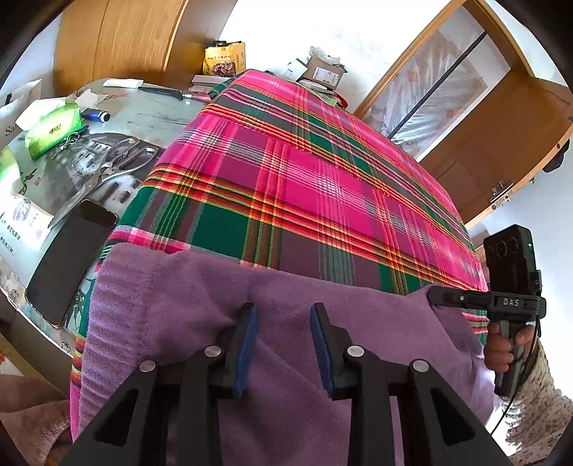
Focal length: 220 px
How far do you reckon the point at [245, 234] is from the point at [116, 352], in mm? around 115 millimeters
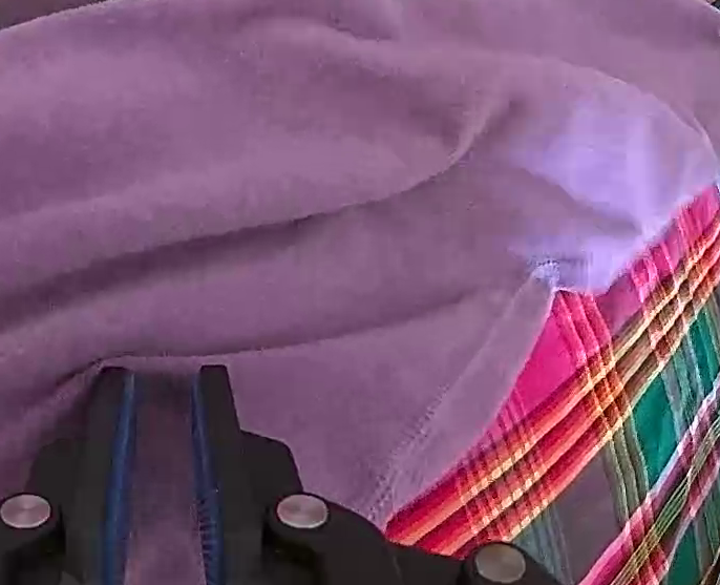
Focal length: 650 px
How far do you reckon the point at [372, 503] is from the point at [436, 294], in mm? around 59 millimeters
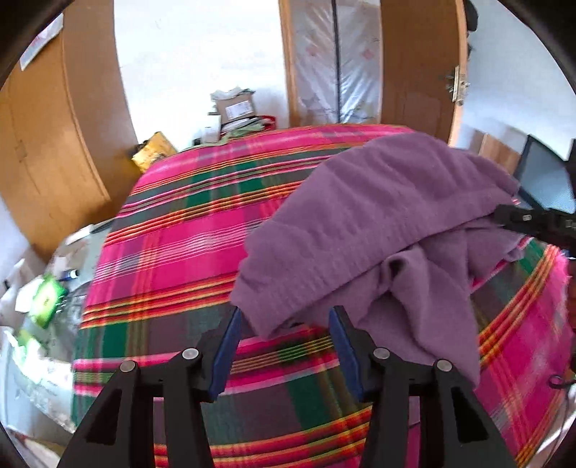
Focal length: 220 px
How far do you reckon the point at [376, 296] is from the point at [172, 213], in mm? around 272 millimeters
